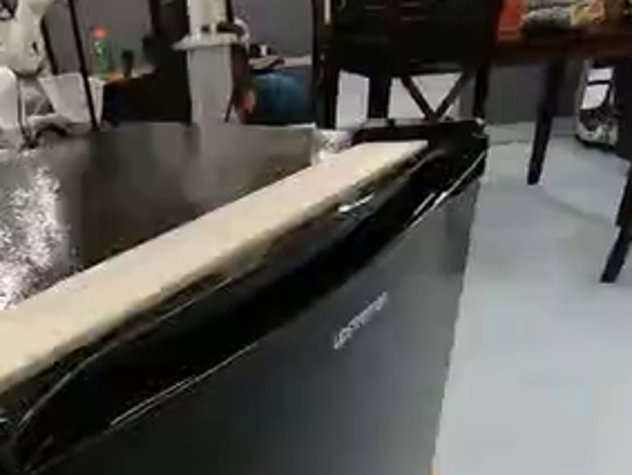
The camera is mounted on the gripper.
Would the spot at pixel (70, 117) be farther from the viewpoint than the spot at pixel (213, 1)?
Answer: yes
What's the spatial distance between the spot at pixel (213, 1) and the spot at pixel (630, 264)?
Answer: ~1.75 meters
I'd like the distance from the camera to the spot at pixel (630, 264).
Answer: ~2.24 meters
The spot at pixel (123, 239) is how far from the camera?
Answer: ~0.30 meters
